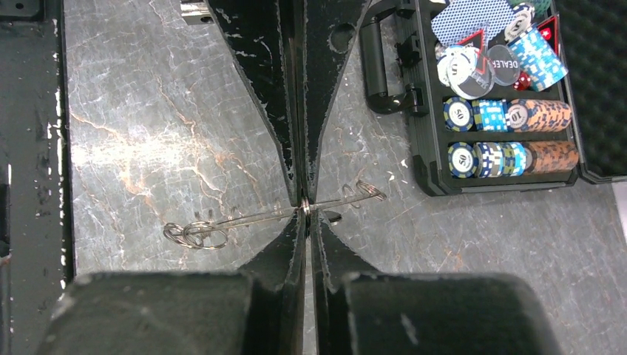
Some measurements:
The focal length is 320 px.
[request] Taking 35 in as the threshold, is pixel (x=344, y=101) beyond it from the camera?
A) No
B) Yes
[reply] A)
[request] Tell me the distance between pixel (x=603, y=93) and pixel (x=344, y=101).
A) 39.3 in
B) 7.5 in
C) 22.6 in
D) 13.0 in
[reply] D)
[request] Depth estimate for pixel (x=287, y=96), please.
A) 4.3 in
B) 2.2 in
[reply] A)
